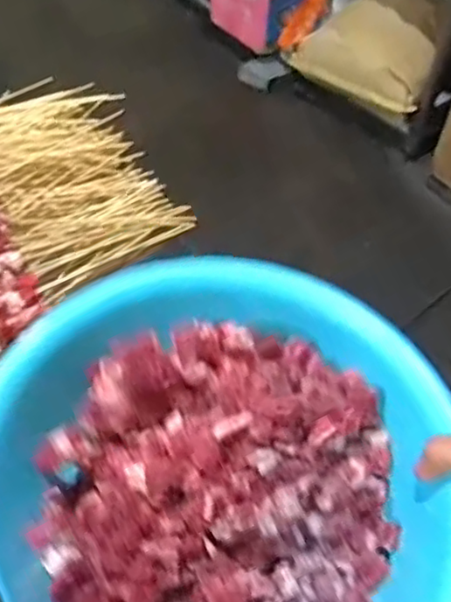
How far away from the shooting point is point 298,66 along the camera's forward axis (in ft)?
5.910

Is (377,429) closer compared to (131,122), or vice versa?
(377,429)

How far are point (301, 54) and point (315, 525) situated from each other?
1568mm

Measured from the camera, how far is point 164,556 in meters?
0.389

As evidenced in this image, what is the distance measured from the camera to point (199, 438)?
0.416 m

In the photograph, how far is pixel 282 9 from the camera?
69.46 inches

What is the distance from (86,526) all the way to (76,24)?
8.478 feet

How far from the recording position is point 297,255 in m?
1.885

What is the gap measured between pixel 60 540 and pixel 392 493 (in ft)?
0.729

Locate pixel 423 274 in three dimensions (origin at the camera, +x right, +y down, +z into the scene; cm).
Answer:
(50.4, -6.5, 176.1)

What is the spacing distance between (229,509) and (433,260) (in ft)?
4.720

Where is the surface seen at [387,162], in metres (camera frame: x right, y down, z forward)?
(0.398, -0.338, 1.713)

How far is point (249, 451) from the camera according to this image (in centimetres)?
42.7

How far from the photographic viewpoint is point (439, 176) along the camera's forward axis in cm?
164.5

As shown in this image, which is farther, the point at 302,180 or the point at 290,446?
the point at 302,180

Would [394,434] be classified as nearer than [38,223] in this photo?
Yes

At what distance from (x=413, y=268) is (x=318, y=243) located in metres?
0.256

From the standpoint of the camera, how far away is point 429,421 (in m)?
0.414

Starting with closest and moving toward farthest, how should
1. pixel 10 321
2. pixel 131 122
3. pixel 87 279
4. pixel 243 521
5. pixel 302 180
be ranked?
1. pixel 243 521
2. pixel 10 321
3. pixel 87 279
4. pixel 302 180
5. pixel 131 122

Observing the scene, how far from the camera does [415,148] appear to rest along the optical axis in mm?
1759

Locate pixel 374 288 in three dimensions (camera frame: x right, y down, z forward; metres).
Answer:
(0.397, -0.031, 1.836)

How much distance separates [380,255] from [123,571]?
1.502 m

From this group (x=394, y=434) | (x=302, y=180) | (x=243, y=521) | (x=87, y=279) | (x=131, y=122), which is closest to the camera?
(x=243, y=521)
